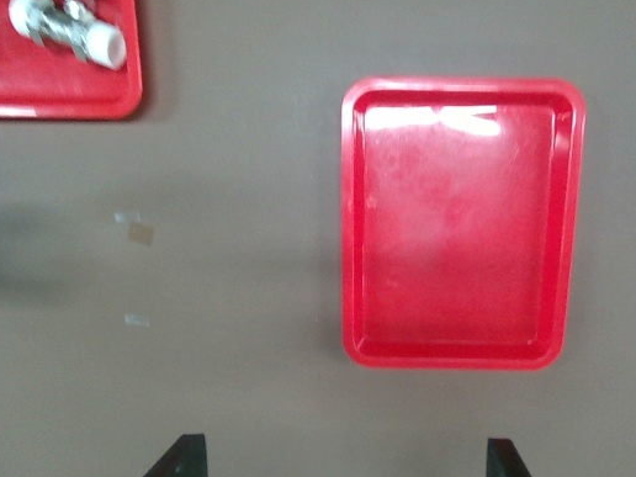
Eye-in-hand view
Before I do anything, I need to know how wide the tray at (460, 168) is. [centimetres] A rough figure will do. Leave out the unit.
26
